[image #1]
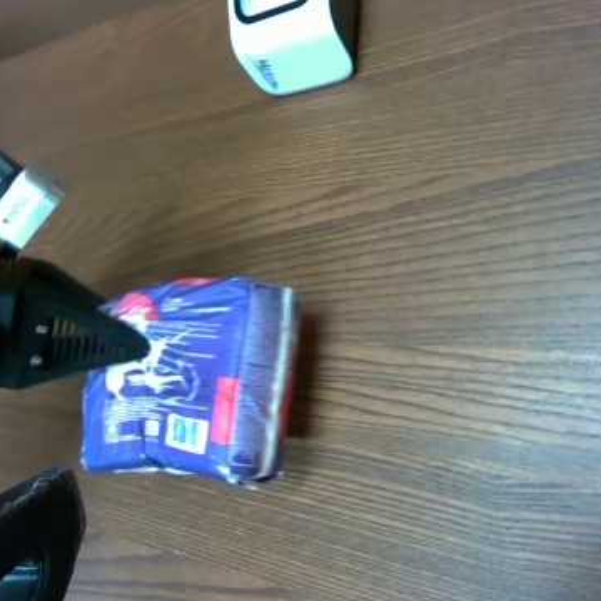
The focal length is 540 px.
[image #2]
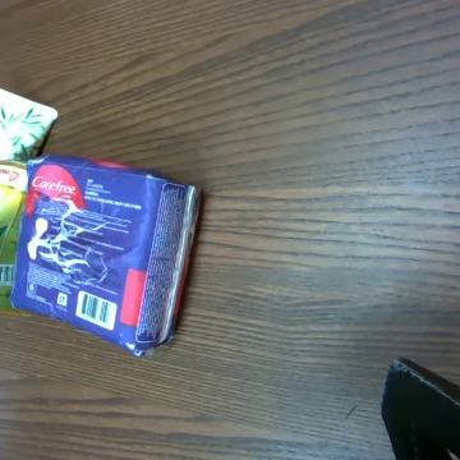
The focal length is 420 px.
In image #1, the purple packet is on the left.
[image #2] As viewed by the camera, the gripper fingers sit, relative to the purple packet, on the right.
